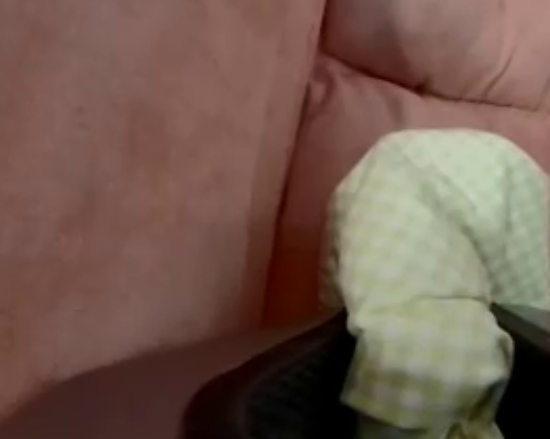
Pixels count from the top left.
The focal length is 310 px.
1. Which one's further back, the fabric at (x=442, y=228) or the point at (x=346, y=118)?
the point at (x=346, y=118)
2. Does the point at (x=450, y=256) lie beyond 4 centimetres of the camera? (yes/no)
yes
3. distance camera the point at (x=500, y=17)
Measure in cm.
15.4 centimetres
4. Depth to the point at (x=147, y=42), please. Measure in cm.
8.0 centimetres
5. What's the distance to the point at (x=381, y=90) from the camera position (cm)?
18.9 centimetres
